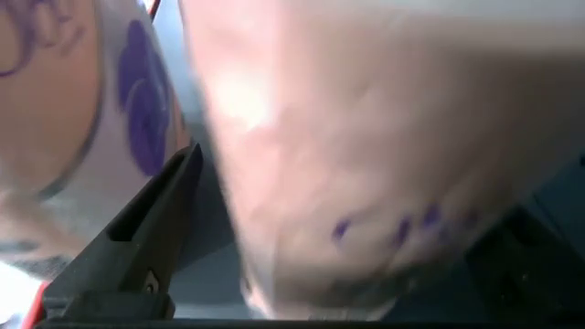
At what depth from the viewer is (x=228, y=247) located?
0.640 ft

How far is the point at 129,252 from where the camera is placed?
0.243ft

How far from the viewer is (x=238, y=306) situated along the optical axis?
0.178 meters

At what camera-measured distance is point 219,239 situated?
19.7 cm

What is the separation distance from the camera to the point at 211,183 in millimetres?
222

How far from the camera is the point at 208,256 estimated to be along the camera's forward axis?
7.57 inches

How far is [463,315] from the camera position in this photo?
0.549 feet

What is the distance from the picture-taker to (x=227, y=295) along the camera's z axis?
182 mm

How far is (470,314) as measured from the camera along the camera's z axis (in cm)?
16.7
